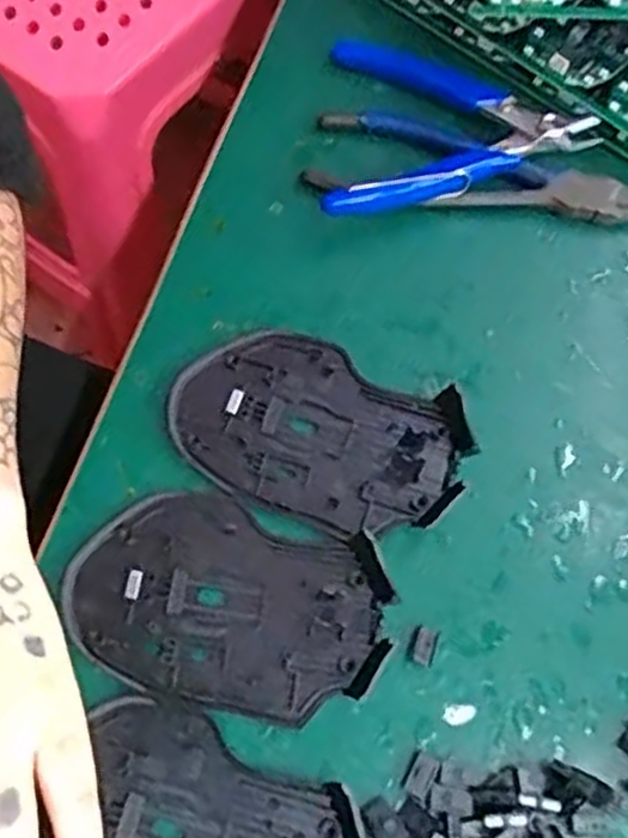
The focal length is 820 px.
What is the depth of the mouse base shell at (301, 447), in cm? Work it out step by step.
Endpoints: (172, 386), (463, 490)
Physical size ≈ 12.2 cm
Size in the image = sqrt((463 - 172)^2 + (490 - 386)^2) = 309 px
Depth = focal length * physical size / size in the image = 820 * 12.2 / 309 = 32.4 cm
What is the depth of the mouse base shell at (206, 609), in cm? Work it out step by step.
Endpoints: (80, 550), (377, 671)
Physical size ≈ 11.6 cm
Size in the image = sqrt((377 - 80)^2 + (671 - 550)^2) = 321 px
Depth = focal length * physical size / size in the image = 820 * 11.6 / 321 = 29.6 cm
